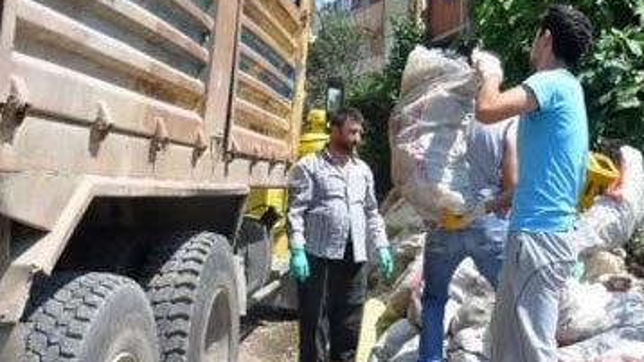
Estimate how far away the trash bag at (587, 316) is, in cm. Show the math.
Endpoints: (574, 279), (574, 343)
Real size ≈ 29.9 cm
Apparent size = 343 − 279 = 64 px
Focal length ≈ 1030 px
Depth = focal length × real size / apparent size = 1030 × 29.9 / 64 = 481.2 cm
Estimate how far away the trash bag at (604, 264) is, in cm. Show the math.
Endpoints: (582, 268), (625, 268)
Real size ≈ 24.6 cm
Apparent size = 625 − 582 = 43 px
Depth = focal length × real size / apparent size = 1030 × 24.6 / 43 = 589.3 cm
